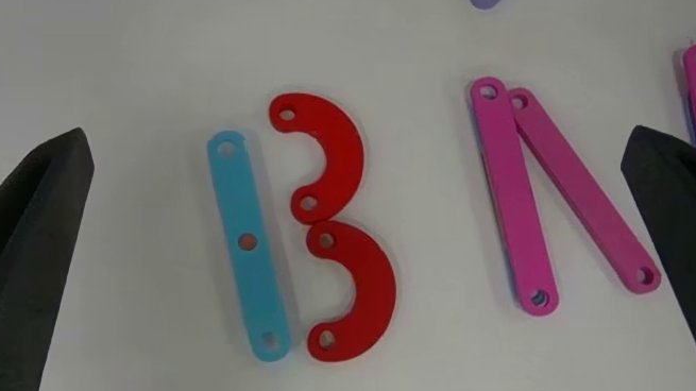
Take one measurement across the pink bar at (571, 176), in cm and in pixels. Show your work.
Real size ≈ 12.9 cm
Opposite edges: (512, 90), (651, 290)
Apparent size = sqrt((651 - 512)^2 + (290 - 90)^2) = 244 px
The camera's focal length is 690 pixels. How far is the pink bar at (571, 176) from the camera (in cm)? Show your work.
Depth = focal length * real size / apparent size = 690 * 12.9 / 244 = 36.5 cm
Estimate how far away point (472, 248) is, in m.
0.362
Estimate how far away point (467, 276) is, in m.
0.358
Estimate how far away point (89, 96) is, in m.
0.378
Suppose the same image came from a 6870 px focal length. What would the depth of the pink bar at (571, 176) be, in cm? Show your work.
Depth = focal length * real size / apparent size = 6870 * 12.9 / 244 = 363.2 cm
